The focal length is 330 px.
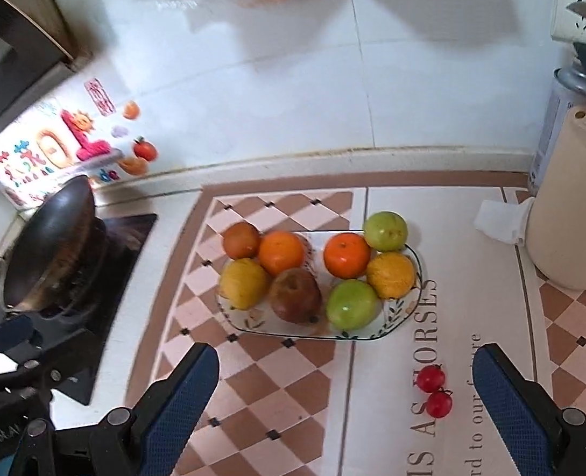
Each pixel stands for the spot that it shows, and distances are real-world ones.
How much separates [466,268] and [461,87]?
25.8 cm

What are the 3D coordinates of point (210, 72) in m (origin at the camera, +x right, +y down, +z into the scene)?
(-0.134, -0.252, 0.455)

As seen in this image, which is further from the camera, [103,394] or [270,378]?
[103,394]

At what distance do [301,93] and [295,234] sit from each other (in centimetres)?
21.1

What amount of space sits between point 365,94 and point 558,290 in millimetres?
389

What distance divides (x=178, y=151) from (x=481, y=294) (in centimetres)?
57.5

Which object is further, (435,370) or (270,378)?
(270,378)

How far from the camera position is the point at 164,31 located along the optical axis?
400 mm

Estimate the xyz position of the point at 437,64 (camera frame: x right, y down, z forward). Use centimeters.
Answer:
(18.6, -24.0, 37.5)

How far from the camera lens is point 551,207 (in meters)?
0.304

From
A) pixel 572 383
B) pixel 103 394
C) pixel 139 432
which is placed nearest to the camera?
pixel 139 432

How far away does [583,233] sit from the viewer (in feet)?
0.868

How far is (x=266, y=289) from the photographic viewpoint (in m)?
0.434

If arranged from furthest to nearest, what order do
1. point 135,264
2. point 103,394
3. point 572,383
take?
point 135,264 > point 103,394 > point 572,383

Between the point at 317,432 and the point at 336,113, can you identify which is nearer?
the point at 317,432

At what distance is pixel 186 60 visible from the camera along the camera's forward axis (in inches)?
17.36

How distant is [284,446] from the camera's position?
13.03 inches

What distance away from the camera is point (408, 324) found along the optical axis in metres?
0.378

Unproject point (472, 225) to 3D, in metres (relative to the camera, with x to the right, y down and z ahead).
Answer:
(0.260, -0.020, 0.434)

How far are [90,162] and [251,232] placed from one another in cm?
51.2

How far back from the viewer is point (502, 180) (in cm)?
46.5

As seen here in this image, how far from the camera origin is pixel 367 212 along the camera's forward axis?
1.651ft

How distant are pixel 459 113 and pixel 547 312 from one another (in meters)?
0.313
